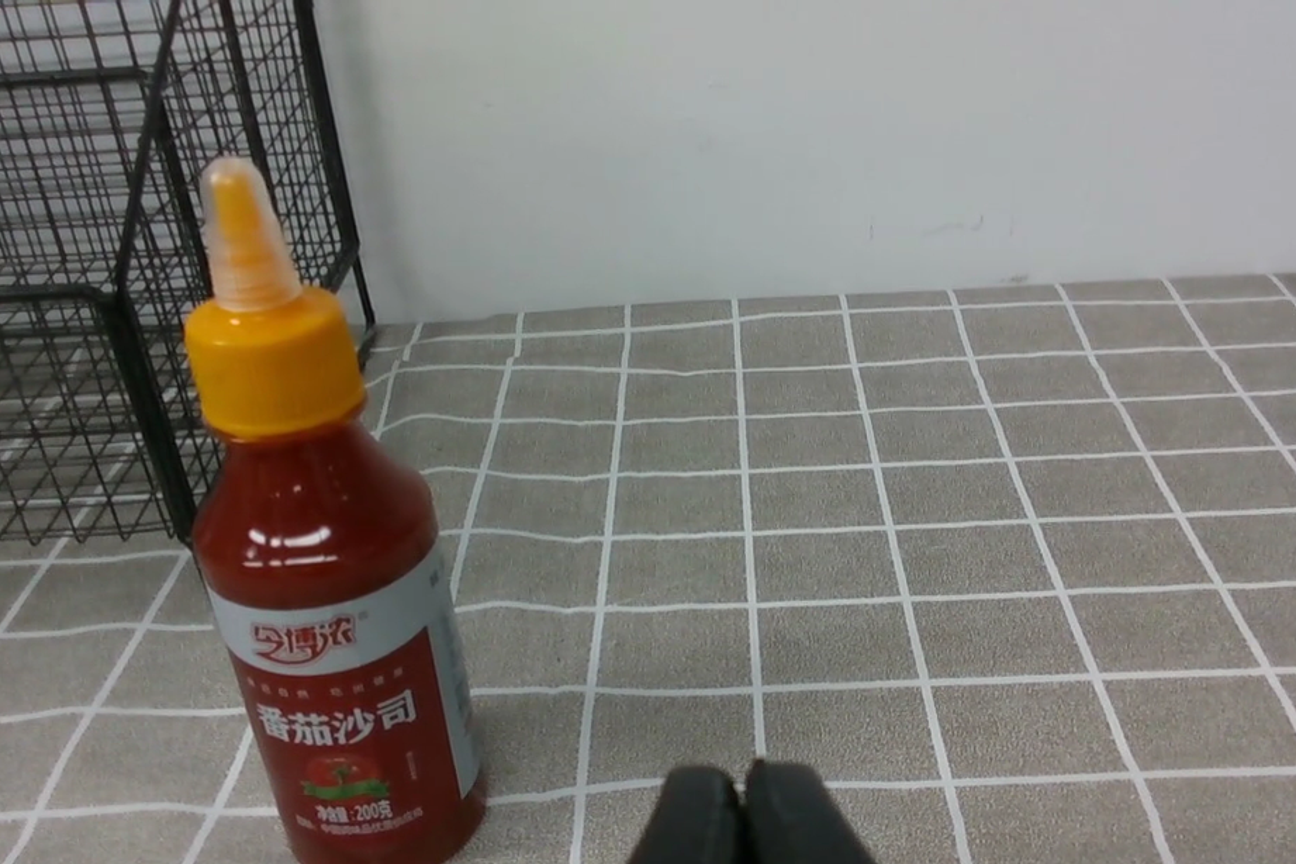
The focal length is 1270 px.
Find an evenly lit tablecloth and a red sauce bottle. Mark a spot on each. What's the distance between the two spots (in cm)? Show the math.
Evenly lit tablecloth: pixel (1039, 563), depth ≈ 42.4 cm
Red sauce bottle: pixel (335, 621), depth ≈ 27.8 cm
Offset in the image plane ≈ 19.2 cm
Depth offset = 42.4 - 27.8 = 14.6 cm
Distance = sqrt(offset in the image plane^2 + depth offset^2) = sqrt(19.2^2 + 14.6^2) = 24.1 cm
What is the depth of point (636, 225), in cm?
57.3
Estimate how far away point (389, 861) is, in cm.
32.0
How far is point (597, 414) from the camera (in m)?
0.52
